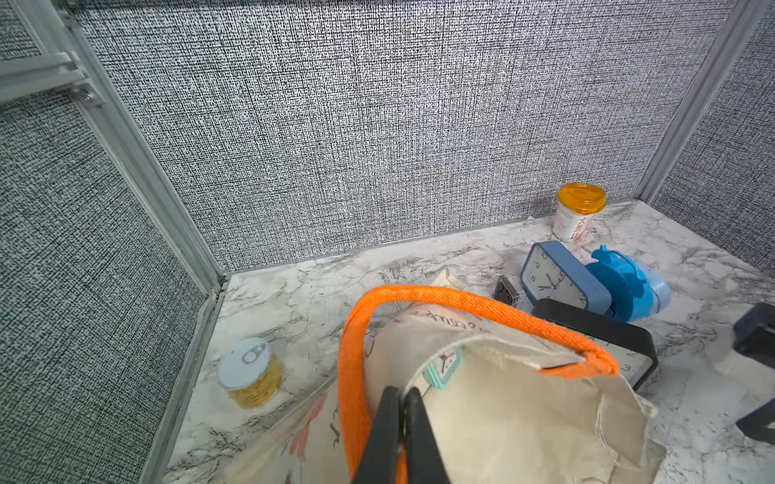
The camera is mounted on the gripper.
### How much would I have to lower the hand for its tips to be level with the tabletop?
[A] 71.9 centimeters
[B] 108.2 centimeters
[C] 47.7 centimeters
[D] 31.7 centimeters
D

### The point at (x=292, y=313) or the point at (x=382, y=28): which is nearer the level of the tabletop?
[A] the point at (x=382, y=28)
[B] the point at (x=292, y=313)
B

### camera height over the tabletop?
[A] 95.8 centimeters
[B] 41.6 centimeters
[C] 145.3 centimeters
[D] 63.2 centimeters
B

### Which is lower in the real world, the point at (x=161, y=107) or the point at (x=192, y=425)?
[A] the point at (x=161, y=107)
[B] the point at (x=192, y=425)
B

